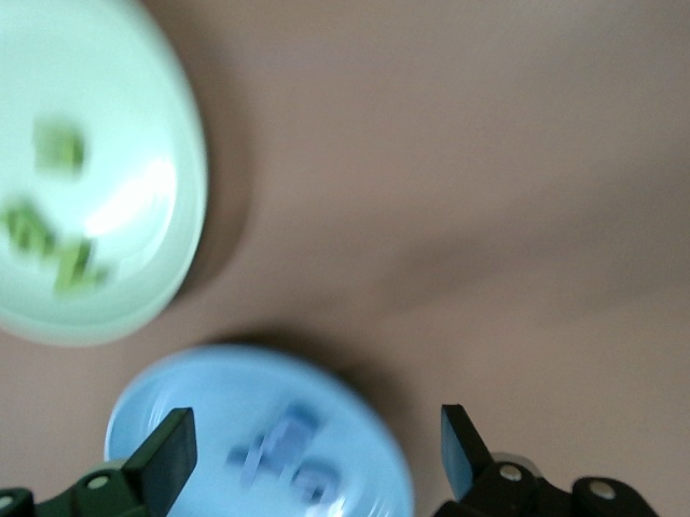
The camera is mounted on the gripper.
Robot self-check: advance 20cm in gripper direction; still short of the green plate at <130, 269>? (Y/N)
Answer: N.
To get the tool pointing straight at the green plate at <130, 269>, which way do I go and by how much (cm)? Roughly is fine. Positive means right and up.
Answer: (-11, 4)
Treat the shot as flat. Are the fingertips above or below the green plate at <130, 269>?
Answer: Below.
